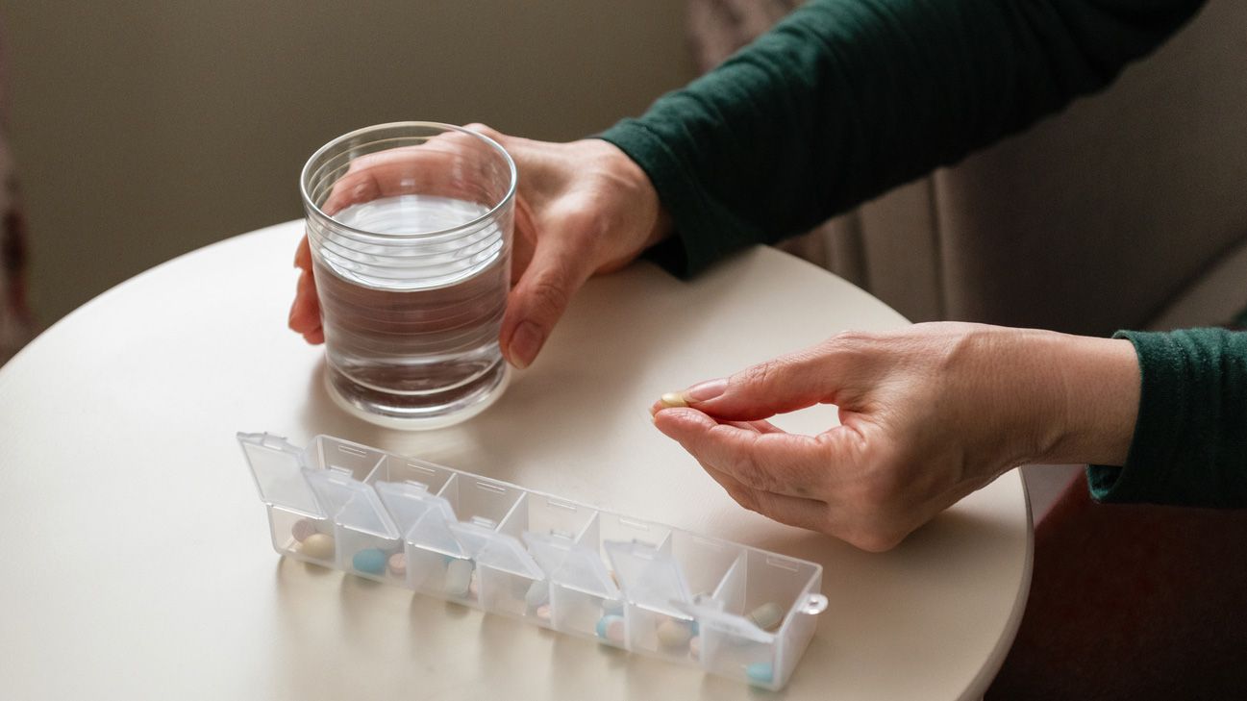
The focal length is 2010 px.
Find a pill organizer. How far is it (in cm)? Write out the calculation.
Location: (537, 558)
Endpoints: (253, 473), (811, 633)
Apparent size = √((811 - 253)² + (633 - 473)²) = 580 px
Physical size ≈ 16.5 cm
Distance = focal length × physical size / apparent size = 2010 × 16.5 / 580 = 57.2 cm
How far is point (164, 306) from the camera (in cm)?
68.9
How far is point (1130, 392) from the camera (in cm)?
60.4
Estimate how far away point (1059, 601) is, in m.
0.758
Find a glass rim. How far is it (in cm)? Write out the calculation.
Location: (410, 124)
Endpoints: (299, 179), (519, 179)
Apparent size = 519 - 299 = 220 px
Physical size ≈ 6.8 cm
Distance = focal length × physical size / apparent size = 2010 × 6.8 / 220 = 62.1 cm
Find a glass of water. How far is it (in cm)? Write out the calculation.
Location: (411, 269)
Endpoints: (407, 122), (416, 427)
Apparent size = √((416 - 407)² + (427 - 122)²) = 305 px
Physical size ≈ 9.5 cm
Distance = focal length × physical size / apparent size = 2010 × 9.5 / 305 = 62.6 cm
